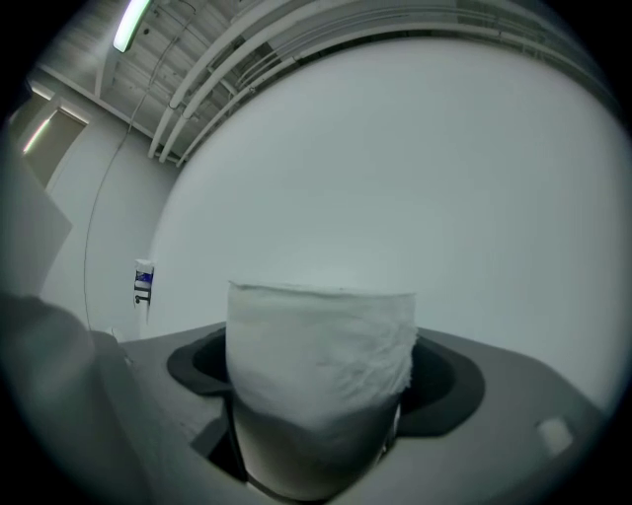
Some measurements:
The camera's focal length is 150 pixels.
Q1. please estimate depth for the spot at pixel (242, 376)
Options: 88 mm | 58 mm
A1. 58 mm

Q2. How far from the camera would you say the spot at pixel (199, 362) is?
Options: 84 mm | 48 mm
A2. 48 mm

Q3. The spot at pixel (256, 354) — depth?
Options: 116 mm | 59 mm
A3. 59 mm

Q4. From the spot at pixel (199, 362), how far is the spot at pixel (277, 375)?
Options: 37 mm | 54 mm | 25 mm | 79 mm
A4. 37 mm

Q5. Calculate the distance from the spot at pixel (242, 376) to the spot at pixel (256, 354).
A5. 18 mm

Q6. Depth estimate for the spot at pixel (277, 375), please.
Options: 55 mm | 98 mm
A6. 55 mm

